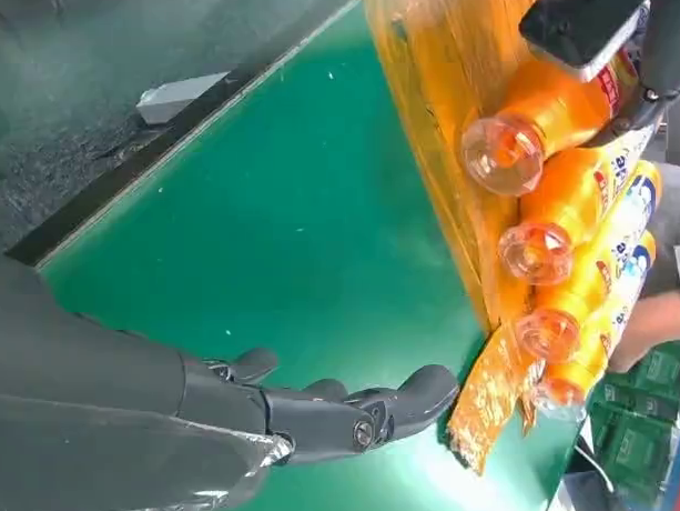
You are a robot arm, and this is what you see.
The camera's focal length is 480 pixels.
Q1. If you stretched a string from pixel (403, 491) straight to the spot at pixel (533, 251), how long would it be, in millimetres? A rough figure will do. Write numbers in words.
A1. two hundred thirty-one millimetres

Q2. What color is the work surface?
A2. Green

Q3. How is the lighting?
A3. Bright, with some glare

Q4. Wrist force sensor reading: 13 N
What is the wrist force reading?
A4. The wrist force sensor reads 13 N.

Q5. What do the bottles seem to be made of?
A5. Clear plastic

